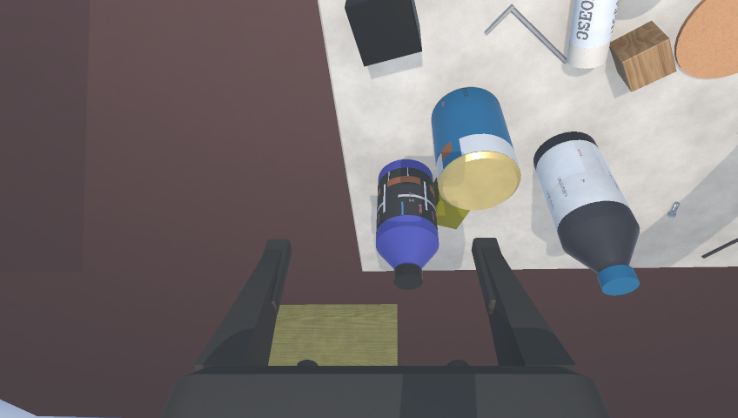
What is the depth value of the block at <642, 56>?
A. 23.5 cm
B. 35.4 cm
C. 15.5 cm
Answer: B
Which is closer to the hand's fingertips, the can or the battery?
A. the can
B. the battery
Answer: A
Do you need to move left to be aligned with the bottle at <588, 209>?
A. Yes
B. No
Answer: B
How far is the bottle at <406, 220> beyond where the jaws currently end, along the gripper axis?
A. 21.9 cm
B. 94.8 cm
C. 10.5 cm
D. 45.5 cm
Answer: A
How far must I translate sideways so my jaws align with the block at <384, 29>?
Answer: Right: 0.4 cm
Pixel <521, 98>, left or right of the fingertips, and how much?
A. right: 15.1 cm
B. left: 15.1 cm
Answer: A
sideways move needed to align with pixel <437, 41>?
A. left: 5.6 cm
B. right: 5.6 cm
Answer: B
